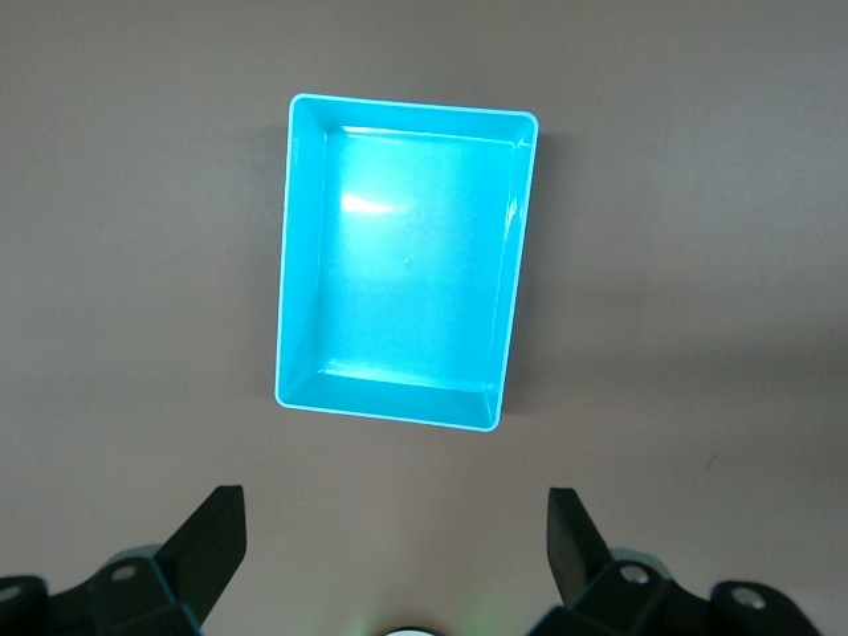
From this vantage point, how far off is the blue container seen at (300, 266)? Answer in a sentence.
The blue container seen at (300, 266) has a depth from the camera of 22.2 inches.

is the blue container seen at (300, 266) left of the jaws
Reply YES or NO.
YES

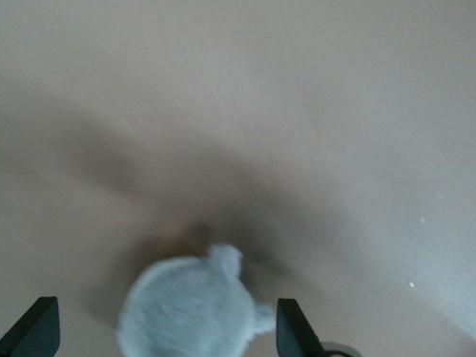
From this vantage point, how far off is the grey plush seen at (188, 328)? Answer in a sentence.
The grey plush seen at (188, 328) has a depth from the camera of 8.3 inches.

